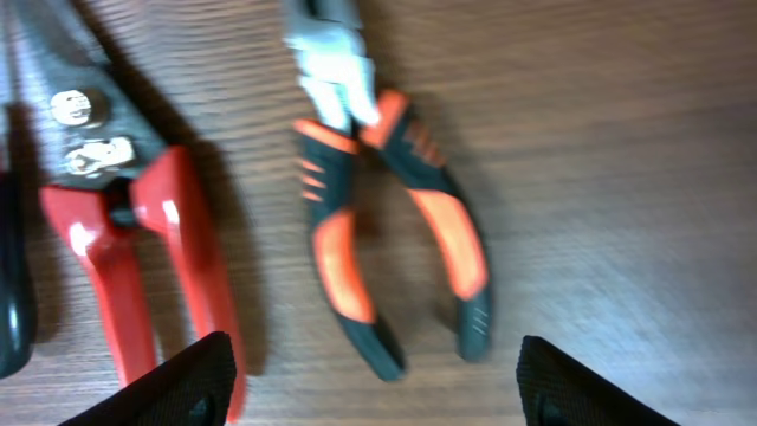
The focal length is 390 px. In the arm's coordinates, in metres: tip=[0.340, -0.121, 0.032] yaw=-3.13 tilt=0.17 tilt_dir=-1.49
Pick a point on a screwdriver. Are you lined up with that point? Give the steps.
Screwdriver: pixel (19, 299)
Where the gripper would land: (376, 276)
Offset right in the image ≈ -0.130 m
Offset up in the image ≈ -0.009 m
Image right, in the arm's axes = (cos(yaw), sin(yaw)) = (cos(-3.13), sin(-3.13)) = (-1.000, -0.012)
Image up, in the arm's axes = (-sin(yaw), cos(yaw)) = (0.012, -1.000)
Move = offset right * image right + offset up * image up = -0.130 * (-1.000, -0.012) + (-0.009) * (0.012, -1.000) = (0.130, 0.011) m
New position = tip + move = (0.340, -0.121) + (0.130, 0.011) = (0.470, -0.110) m
Distance to move = sqrt(0.130^2 + 0.011^2) = 0.130 m
Lined up (within 0.02 m)? 0.130 >= 0.02, so no
